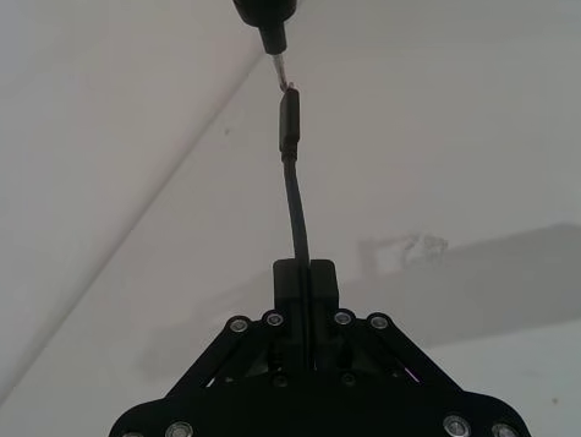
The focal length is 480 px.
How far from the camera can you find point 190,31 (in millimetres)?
561

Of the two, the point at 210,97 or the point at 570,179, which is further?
the point at 210,97

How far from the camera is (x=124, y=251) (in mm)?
455

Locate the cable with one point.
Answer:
(296, 205)

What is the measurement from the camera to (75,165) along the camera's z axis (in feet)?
1.50

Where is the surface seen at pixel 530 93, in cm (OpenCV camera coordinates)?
(22.1, -11.5, 44.1)

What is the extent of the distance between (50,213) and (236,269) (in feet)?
0.61

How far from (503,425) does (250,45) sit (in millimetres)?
629

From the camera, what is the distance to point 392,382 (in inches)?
4.33

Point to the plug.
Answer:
(285, 123)

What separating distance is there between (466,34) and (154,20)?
0.35 m

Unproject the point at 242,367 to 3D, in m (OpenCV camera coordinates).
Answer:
(-0.013, 0.042, 0.134)

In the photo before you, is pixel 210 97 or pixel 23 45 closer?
pixel 23 45

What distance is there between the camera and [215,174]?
49.5 centimetres

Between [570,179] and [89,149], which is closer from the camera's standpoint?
[570,179]

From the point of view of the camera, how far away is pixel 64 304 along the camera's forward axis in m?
0.45

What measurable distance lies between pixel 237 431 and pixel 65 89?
0.43 meters

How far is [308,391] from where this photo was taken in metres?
0.11

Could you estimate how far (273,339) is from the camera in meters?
0.14
